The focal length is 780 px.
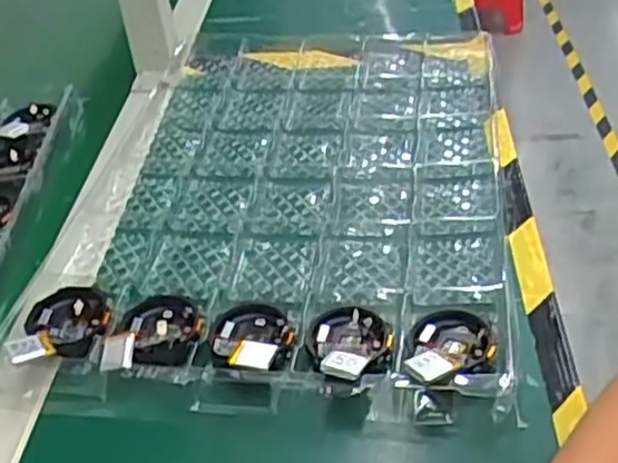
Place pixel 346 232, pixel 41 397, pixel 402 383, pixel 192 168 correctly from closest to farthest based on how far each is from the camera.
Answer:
pixel 402 383 → pixel 41 397 → pixel 346 232 → pixel 192 168

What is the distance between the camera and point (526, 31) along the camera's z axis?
9.113 feet

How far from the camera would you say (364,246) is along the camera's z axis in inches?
20.91

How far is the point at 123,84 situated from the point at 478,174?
363 mm

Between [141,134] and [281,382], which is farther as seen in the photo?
[141,134]

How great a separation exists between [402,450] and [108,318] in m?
0.20

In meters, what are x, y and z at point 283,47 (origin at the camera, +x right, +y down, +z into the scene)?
(-0.026, -0.185, 0.786)

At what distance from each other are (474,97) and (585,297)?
0.96 m

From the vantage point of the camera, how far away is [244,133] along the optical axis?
66.4 cm

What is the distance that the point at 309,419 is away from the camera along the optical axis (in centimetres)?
41.7

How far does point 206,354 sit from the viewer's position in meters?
0.46

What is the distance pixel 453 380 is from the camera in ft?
1.33

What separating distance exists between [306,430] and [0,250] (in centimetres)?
27.0

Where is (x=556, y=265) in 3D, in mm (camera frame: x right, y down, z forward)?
(498, 68, 1553)

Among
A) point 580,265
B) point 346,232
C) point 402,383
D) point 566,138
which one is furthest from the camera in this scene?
point 566,138

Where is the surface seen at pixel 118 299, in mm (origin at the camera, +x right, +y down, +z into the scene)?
(-121, 44, 505)

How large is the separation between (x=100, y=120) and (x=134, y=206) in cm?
19.1

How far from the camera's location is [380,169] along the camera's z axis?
0.60 metres

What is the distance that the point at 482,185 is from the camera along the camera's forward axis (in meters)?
0.57

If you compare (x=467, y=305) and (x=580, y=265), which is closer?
(x=467, y=305)

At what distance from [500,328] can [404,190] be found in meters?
0.16

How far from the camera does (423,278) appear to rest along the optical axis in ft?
1.65

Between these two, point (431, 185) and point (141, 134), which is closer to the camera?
point (431, 185)
